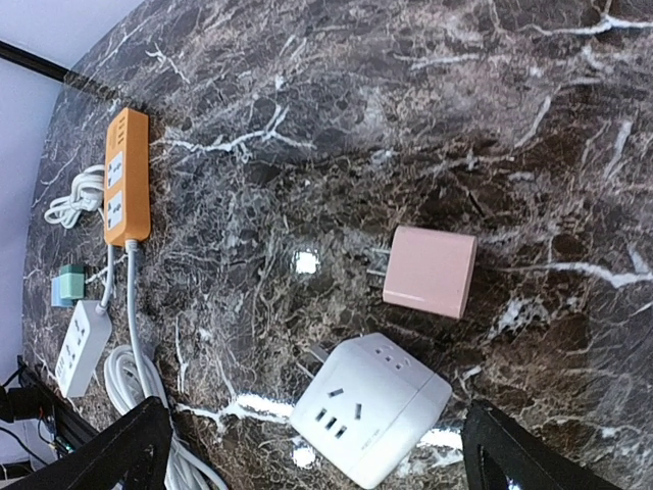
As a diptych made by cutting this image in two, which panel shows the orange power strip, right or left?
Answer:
left
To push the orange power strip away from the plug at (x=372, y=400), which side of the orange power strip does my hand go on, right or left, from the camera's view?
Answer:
right
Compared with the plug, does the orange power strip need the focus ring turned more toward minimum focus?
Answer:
no
